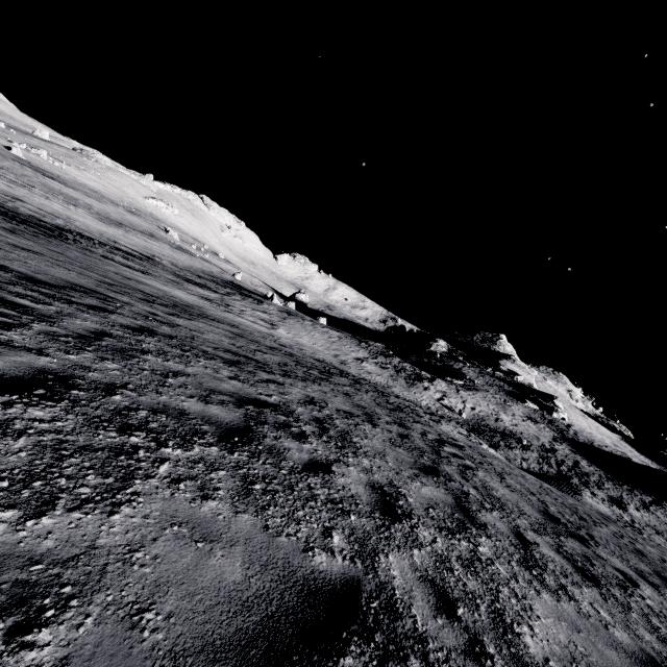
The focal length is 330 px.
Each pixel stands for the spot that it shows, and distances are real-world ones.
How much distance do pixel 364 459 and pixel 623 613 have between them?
13.5ft

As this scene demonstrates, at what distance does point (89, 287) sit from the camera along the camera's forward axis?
868cm

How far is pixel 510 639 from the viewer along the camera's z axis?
280cm

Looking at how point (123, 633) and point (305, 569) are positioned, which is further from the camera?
point (305, 569)

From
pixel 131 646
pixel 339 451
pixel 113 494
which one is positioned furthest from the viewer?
pixel 339 451

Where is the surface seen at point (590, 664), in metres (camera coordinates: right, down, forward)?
(2.34, 3.01, 3.03)

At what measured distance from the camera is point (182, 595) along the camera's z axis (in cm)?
176

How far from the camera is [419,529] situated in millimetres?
4043

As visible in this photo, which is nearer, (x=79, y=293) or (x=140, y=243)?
(x=79, y=293)

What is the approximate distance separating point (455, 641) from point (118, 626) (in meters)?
2.30

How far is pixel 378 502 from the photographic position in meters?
4.25

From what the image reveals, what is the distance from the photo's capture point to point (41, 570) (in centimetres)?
155

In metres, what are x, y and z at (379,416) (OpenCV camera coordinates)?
(1.54, 2.75, 11.05)

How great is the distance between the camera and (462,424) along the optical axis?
25.0m

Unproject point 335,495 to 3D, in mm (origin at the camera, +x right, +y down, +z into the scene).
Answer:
(18, 1869, 3846)

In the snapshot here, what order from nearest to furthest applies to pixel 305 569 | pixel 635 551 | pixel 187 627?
pixel 187 627 → pixel 305 569 → pixel 635 551

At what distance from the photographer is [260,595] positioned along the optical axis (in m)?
2.00

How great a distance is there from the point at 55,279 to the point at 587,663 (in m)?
10.7

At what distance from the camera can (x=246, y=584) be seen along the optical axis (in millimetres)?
2031

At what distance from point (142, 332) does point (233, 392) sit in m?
2.55

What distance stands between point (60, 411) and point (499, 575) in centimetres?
491

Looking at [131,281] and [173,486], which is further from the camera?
[131,281]

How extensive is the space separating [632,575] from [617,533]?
237 inches
